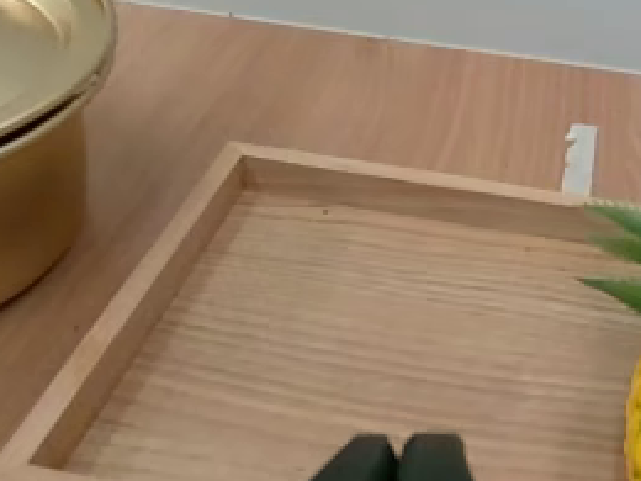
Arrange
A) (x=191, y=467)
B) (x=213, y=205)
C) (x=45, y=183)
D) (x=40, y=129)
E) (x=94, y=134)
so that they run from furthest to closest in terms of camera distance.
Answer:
1. (x=94, y=134)
2. (x=213, y=205)
3. (x=45, y=183)
4. (x=40, y=129)
5. (x=191, y=467)

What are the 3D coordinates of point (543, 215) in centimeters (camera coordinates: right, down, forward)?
(7.9, -0.9, 33.1)

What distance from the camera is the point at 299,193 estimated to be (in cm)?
35.7

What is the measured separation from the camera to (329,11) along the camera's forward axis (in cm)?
48.6

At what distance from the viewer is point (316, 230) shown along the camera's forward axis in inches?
13.53

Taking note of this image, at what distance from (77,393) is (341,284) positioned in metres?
0.091

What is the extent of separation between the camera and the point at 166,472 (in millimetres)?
263

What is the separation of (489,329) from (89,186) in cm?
16.9

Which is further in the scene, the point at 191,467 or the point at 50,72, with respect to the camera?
the point at 50,72

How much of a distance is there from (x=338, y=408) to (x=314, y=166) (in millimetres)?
104

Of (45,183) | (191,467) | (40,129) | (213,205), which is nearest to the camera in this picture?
(191,467)

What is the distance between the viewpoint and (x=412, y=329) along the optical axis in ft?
0.988

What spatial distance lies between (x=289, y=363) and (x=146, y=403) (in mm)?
41

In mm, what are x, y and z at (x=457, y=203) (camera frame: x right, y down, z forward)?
(49, -13, 339)

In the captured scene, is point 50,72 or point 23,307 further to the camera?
point 23,307

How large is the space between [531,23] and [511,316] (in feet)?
0.669

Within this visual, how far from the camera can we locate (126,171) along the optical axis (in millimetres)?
392

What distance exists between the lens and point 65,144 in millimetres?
312

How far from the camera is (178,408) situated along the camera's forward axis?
0.281 meters

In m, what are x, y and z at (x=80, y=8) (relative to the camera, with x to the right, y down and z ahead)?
(-0.078, -0.078, 0.338)

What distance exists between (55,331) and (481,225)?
14.4 cm

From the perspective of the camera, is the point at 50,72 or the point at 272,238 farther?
the point at 272,238

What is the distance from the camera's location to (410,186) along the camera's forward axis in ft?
1.122
